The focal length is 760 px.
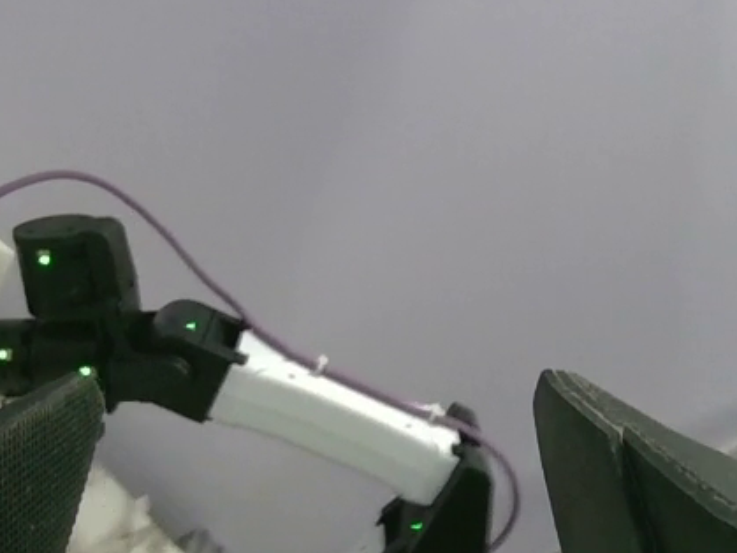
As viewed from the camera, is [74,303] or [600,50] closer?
[74,303]

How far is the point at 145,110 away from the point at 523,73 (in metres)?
0.409

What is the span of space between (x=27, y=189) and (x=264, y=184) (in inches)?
10.99

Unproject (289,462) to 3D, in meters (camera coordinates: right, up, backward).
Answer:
(-0.100, -0.234, -0.956)

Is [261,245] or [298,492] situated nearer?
[261,245]

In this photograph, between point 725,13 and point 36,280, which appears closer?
point 36,280

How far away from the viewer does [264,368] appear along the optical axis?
535 millimetres

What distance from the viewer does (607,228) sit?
2.729 ft

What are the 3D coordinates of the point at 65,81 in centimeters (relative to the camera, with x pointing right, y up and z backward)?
(-33.4, 21.4, -83.5)

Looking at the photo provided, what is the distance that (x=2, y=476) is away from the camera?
105 millimetres

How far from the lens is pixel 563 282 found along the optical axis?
2.799 ft

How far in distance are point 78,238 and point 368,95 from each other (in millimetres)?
386

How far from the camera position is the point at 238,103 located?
82.8cm

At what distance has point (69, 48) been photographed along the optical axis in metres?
0.825

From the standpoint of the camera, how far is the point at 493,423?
0.903 metres

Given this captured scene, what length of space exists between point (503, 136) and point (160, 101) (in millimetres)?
374

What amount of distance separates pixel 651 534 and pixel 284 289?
2.619 feet

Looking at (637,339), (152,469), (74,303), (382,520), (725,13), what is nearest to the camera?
(74,303)

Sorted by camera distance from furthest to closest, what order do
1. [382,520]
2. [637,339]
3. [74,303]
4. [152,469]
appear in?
[152,469], [637,339], [382,520], [74,303]

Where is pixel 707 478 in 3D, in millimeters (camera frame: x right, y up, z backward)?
(41, -24, -91)

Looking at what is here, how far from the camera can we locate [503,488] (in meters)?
0.910

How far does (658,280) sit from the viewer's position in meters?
0.843

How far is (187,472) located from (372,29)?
0.586 metres
